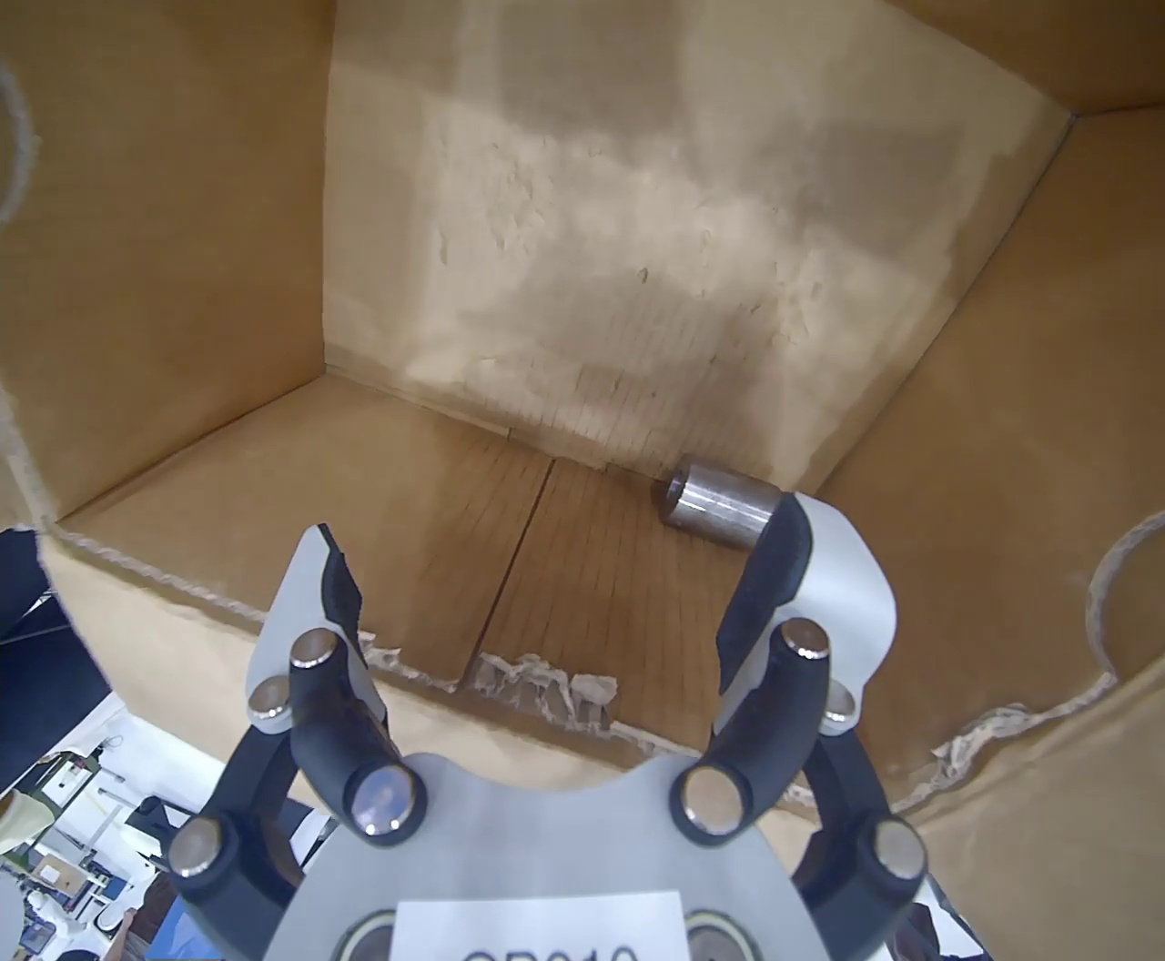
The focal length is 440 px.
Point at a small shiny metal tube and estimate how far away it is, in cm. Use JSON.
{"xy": [718, 508], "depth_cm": 22.8}
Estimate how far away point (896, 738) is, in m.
0.15
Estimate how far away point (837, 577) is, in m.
0.08
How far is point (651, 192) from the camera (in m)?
0.19
